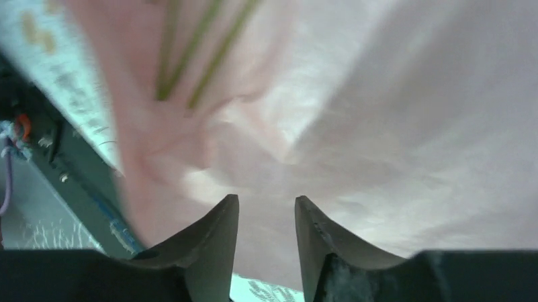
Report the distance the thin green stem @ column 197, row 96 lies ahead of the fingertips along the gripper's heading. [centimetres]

11.3

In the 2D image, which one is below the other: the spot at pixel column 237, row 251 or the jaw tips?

the spot at pixel column 237, row 251

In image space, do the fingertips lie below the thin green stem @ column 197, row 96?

yes

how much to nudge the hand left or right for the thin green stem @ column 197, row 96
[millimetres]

58 left

